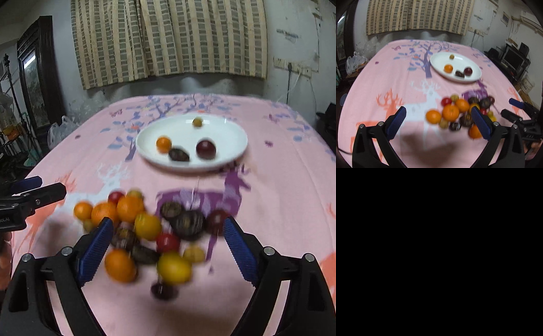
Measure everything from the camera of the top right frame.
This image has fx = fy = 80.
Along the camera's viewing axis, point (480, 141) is 15.5 centimetres out.
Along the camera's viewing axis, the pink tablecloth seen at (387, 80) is 24.9 centimetres out.
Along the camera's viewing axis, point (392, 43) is 50.0 centimetres out.
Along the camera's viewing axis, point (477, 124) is 8.3 centimetres out.
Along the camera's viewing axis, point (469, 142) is 15.3 centimetres out.
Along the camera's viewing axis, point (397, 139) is 13.3 centimetres out.
